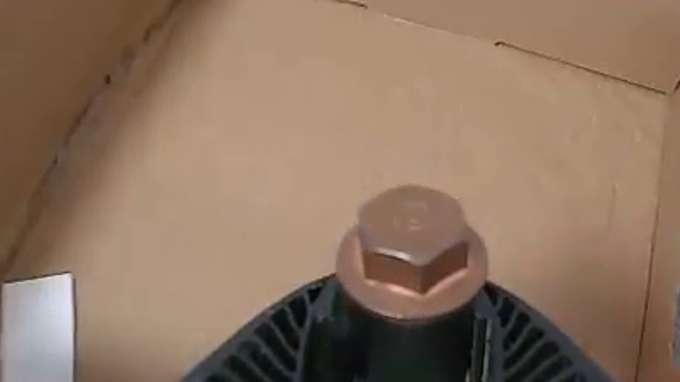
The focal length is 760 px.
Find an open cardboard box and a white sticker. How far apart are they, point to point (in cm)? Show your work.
Open cardboard box: pixel (336, 102), depth ≈ 27.3 cm
White sticker: pixel (38, 364), depth ≈ 21.3 cm
Offset in the image plane ≈ 10.7 cm
Depth offset = 27.3 - 21.3 = 6.0 cm
Distance = √(offset in the image plane² + depth offset²) = √(10.7² + 6.0²) = 12.3 cm
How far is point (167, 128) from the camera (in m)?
0.258
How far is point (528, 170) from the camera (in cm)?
26.8
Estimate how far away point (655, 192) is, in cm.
26.7
